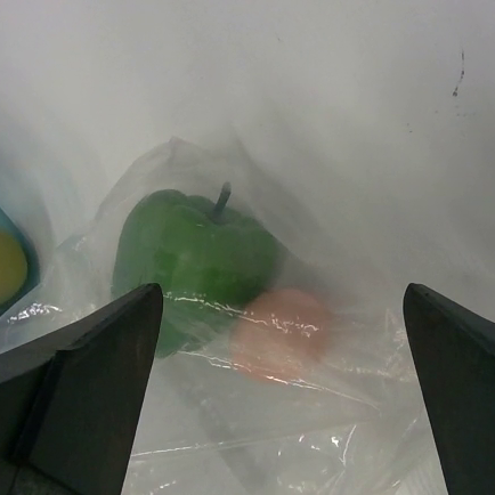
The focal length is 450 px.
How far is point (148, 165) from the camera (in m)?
0.32
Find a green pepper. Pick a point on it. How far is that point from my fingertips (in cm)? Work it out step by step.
Where the fingertips would meet: pixel (280, 295), depth ~ 14.9 cm
Green pepper: pixel (211, 258), depth ~ 21.7 cm
Ahead = object depth - fingertip depth = 21.7 - 14.9 = 6.8 cm
Right of the fingertips ~ -3.4 cm
Down from the fingertips ~ -0.9 cm
Total distance = sqrt(ahead**2 + right**2 + down**2) = sqrt(6.8**2 + (-3.4)**2 + (-0.9)**2) = 7.7 cm
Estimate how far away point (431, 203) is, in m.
0.23
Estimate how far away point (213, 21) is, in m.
0.30
